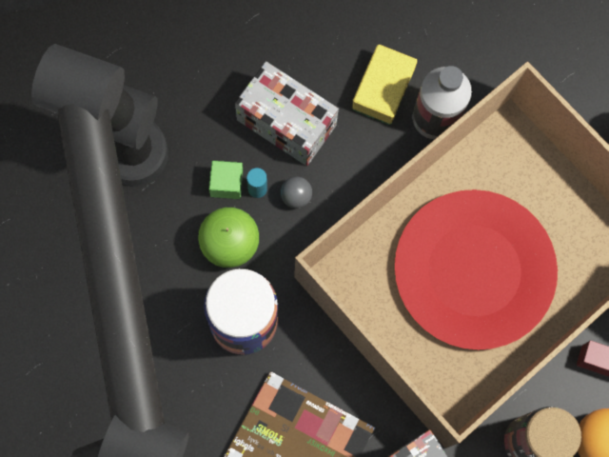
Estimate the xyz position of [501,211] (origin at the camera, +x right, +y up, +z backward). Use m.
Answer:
(0.267, 0.023, -1.577)

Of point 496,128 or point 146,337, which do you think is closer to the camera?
point 146,337

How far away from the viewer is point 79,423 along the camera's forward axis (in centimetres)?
151.3

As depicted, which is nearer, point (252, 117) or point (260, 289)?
point (260, 289)

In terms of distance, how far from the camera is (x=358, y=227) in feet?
5.167

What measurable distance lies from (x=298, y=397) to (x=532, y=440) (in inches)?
12.18

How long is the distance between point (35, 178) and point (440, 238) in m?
0.556

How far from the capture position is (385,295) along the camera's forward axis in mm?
1559

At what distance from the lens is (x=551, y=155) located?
1.611 meters

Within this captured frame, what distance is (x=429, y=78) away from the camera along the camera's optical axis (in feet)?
4.966

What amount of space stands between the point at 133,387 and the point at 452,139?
0.588 meters

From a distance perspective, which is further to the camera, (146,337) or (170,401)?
(170,401)

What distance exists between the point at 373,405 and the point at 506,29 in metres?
0.566

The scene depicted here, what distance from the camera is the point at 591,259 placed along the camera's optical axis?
1.577m

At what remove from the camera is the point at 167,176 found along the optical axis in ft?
5.235

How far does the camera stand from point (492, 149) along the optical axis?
1611 mm

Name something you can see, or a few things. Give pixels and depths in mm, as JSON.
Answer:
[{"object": "plate", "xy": [476, 269], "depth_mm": 1566}, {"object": "box", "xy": [286, 113], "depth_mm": 1546}]

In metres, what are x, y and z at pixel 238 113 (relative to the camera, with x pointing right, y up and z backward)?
(-0.090, 0.156, -1.585)
